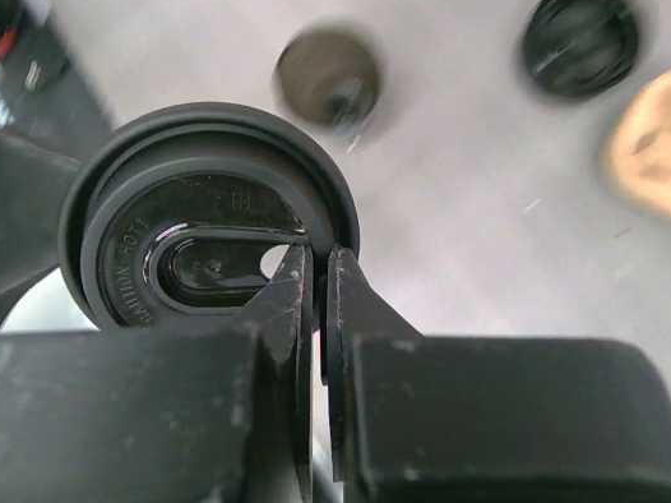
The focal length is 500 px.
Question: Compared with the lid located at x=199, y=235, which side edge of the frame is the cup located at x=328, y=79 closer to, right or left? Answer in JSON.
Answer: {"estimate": "right"}

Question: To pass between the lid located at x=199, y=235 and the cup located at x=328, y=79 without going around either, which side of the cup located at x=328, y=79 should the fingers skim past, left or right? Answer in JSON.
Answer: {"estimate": "left"}

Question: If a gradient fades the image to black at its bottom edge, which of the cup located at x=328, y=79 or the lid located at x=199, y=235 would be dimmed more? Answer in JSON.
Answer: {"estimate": "the lid"}

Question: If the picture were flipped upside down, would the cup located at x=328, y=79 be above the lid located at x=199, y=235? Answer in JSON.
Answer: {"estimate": "no"}

